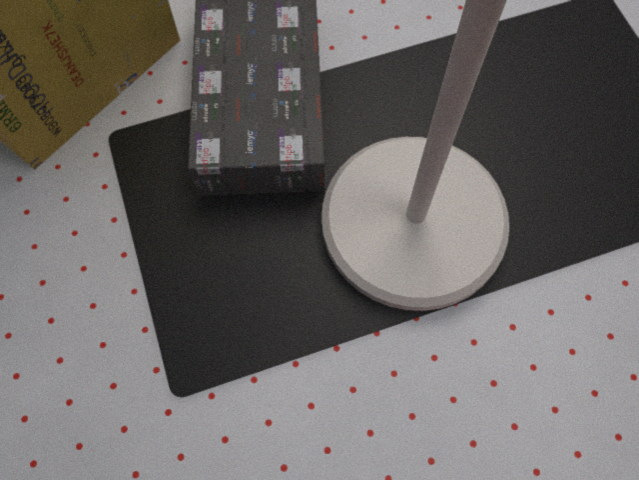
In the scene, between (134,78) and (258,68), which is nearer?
(258,68)

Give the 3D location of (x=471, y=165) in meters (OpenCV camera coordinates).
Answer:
(0.110, -0.054, 0.459)

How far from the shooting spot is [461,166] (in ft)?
1.505

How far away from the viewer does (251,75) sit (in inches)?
18.19

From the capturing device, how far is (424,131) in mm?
491

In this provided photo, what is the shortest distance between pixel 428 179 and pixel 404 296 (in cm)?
8.5

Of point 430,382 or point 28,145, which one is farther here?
point 28,145

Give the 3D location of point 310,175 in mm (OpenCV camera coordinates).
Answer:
(-7, -45, 448)

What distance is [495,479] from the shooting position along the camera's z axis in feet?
1.299

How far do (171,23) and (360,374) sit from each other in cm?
31.1

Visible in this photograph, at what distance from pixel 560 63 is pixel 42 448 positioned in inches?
18.76

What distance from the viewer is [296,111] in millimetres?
450

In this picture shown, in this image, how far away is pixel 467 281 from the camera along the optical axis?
1.394 ft

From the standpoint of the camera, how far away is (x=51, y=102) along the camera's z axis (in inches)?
17.82

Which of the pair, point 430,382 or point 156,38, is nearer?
point 430,382

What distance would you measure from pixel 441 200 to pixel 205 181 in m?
0.168

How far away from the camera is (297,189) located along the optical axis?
0.467 m
